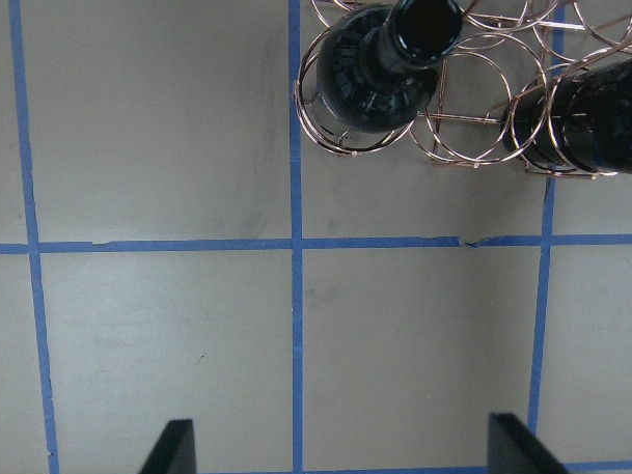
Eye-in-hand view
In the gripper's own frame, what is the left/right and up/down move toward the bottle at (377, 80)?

Right by 27 mm; up by 137 mm.

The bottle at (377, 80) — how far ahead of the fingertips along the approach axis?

Approx. 101 mm.

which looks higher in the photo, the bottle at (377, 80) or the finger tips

The bottle at (377, 80).

